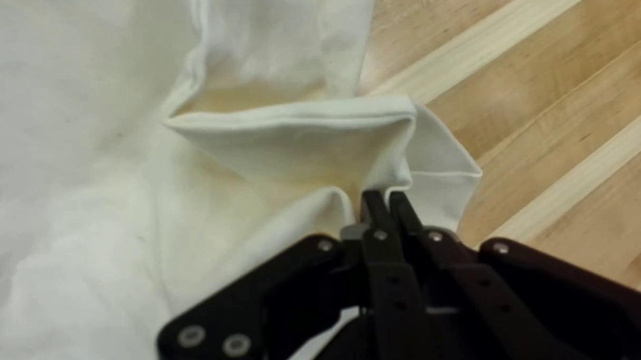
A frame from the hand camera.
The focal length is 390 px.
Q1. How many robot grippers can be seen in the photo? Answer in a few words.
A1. Just one gripper

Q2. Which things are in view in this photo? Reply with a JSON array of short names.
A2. ["cream fabric", "black gripper", "striped tabletop"]

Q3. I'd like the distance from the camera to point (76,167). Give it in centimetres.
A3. 18.9 cm.

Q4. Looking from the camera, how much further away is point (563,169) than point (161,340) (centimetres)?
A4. 21.1 cm.

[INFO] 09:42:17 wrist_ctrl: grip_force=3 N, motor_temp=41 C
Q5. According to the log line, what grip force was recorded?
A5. The recorded grip force was 3 N.

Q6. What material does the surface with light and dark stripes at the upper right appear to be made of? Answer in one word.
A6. Wood

